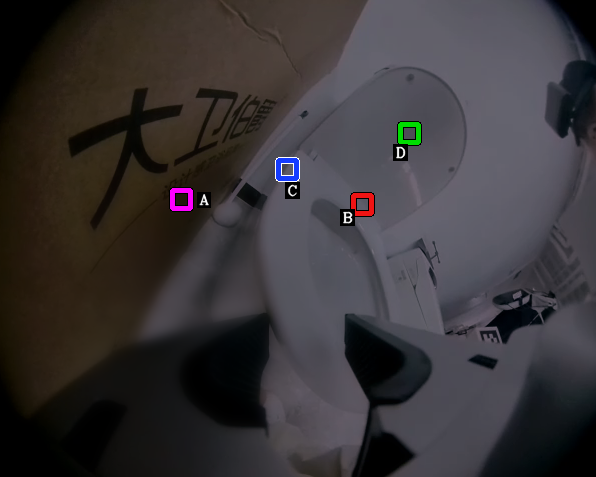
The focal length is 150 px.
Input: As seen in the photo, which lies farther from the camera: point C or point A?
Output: Point C
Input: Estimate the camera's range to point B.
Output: Approximately 38.6 centimeters
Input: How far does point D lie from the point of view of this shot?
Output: Approximately 26.0 centimeters
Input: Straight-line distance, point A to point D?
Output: Approximately 46.8 centimeters
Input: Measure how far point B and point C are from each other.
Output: Approximately 25.0 centimeters
